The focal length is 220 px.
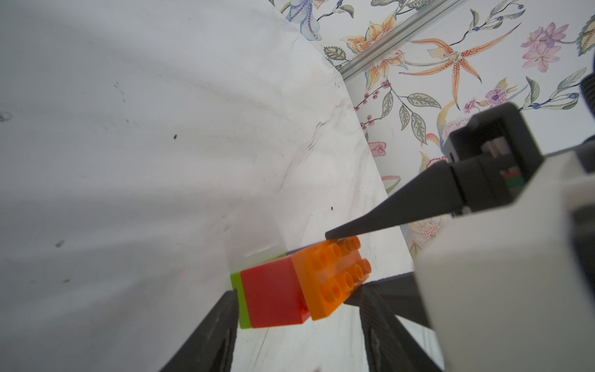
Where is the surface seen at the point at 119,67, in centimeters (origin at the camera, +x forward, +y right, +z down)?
(13.1, -10.6, -6.6)

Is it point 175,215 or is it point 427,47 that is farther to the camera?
point 427,47

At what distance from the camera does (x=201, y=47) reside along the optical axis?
19.6cm

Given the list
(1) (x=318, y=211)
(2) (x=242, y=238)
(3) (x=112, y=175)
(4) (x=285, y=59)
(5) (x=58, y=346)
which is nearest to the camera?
(5) (x=58, y=346)

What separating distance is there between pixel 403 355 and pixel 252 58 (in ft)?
0.941

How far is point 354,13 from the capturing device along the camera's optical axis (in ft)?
1.681

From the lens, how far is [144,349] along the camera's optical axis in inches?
3.93

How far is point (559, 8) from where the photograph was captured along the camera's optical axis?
45.5 cm

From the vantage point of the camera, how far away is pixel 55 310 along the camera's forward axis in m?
0.084

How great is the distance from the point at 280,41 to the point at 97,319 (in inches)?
14.89

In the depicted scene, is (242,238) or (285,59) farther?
(285,59)

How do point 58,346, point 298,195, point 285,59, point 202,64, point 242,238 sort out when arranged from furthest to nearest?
point 285,59 > point 298,195 > point 202,64 > point 242,238 > point 58,346

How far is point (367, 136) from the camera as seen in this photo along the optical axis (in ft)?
2.255

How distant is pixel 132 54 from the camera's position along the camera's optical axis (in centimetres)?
14.1

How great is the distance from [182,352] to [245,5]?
36.2 centimetres

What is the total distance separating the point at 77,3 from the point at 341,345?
0.998 ft

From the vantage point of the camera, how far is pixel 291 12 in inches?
17.90

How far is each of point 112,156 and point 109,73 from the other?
0.049 metres

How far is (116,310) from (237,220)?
7.9cm

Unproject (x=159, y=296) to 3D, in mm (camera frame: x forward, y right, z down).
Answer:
(111, -67, 51)

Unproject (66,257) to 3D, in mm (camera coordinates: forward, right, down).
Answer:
(90, -92, 27)

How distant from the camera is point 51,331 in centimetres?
8.2
